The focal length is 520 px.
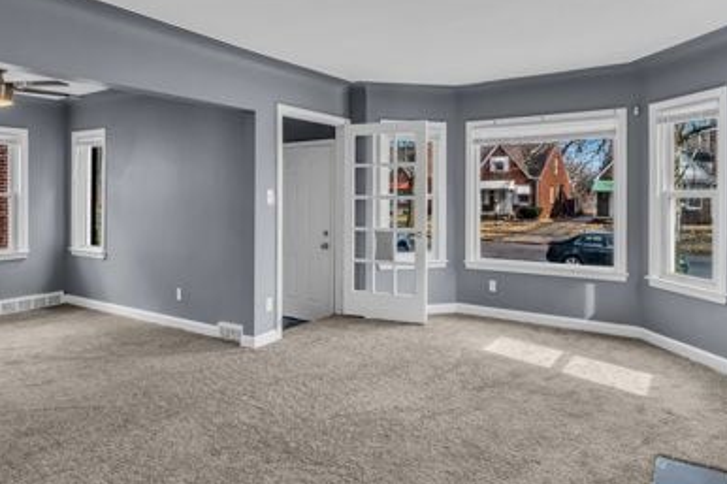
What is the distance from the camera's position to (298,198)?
5.91 meters

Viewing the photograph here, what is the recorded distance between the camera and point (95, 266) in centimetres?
615

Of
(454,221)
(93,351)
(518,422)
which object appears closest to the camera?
(518,422)

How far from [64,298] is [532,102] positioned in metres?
5.71

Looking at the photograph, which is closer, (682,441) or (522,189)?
(682,441)

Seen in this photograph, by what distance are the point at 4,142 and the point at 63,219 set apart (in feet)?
3.35

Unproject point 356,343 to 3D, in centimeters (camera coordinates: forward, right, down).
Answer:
(461, -4, 86)

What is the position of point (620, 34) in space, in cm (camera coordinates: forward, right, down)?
(347, 183, -148)

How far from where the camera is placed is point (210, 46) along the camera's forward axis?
12.9ft

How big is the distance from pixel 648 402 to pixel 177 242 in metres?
4.25

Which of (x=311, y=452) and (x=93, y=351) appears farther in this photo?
(x=93, y=351)

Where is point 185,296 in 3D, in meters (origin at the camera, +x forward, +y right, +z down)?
(5.28, -1.69, 0.51)

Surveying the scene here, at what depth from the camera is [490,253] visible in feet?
18.6

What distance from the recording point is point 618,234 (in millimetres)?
4504

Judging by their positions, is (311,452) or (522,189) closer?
(311,452)

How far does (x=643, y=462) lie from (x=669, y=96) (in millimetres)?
2884

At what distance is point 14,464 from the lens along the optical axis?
278 cm

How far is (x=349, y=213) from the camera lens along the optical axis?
17.5 ft

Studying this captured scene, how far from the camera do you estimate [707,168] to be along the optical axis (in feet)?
12.5

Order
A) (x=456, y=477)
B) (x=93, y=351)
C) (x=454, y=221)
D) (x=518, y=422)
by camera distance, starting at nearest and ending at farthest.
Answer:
(x=456, y=477)
(x=518, y=422)
(x=93, y=351)
(x=454, y=221)

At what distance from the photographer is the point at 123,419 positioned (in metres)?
3.27

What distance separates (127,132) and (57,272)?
201 centimetres

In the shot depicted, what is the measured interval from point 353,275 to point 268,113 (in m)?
1.86
